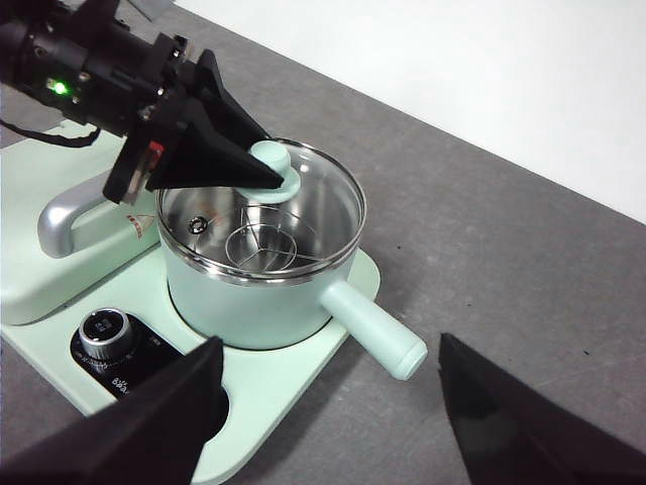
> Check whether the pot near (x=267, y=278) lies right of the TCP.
No
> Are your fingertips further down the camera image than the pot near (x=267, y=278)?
Yes
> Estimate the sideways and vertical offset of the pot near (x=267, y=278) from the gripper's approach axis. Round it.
Left by 0.04 m, down by 0.06 m
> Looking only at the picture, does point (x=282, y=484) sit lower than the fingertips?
Yes
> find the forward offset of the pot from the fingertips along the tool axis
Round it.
0.16 m
